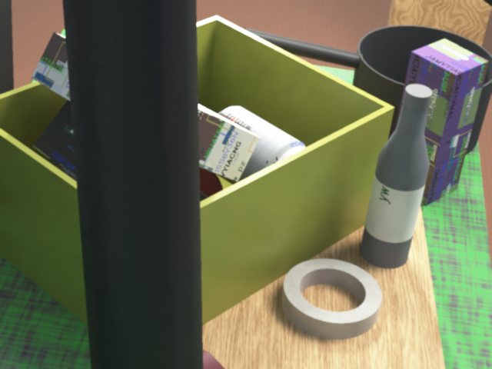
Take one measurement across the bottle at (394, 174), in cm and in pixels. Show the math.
True size ≈ 5.9 cm
Edges: (375, 170), (425, 181)
Apparent size = √((425 − 375)² + (181 − 170)²) = 51 px
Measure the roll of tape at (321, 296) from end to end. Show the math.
True size ≈ 10.9 cm
Edges: (283, 289), (379, 308)
Apparent size = √((379 − 283)² + (308 − 289)²) = 98 px
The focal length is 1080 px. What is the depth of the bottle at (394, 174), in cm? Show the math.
Distance from the camera = focal length × true size ÷ apparent size = 1080 × 5.9 ÷ 51 = 124.9 cm
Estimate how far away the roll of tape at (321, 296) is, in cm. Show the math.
Distance from the camera = focal length × true size ÷ apparent size = 1080 × 10.9 ÷ 98 = 120.1 cm
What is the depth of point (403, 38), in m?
1.611
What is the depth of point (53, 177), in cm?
110.8
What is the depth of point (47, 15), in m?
3.162
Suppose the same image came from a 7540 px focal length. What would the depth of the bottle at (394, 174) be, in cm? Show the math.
Distance from the camera = focal length × true size ÷ apparent size = 7540 × 5.9 ÷ 51 = 872.3 cm
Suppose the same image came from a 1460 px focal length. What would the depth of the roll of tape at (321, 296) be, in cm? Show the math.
Distance from the camera = focal length × true size ÷ apparent size = 1460 × 10.9 ÷ 98 = 162.4 cm
